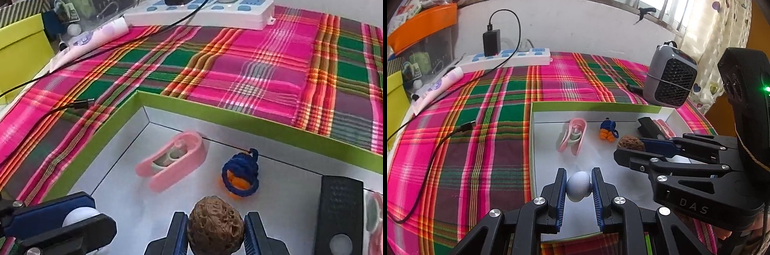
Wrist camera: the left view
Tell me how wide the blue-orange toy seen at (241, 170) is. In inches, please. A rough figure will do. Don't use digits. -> one inch
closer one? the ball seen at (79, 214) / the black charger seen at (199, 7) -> the ball
